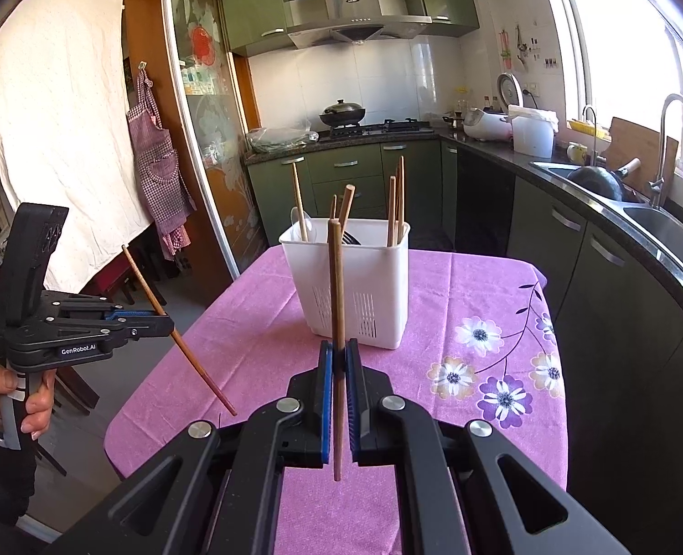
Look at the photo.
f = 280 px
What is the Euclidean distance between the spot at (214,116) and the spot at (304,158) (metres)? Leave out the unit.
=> 0.64
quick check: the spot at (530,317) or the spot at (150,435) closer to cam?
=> spot at (150,435)
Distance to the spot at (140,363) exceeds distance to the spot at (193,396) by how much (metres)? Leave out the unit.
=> 1.03
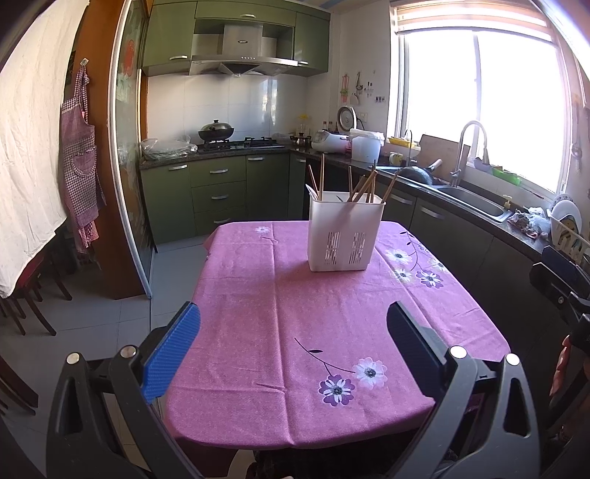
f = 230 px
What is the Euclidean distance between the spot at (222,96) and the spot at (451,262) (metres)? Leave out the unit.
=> 2.35
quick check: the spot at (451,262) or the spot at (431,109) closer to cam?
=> spot at (451,262)
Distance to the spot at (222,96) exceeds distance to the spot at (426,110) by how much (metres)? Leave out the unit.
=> 0.55
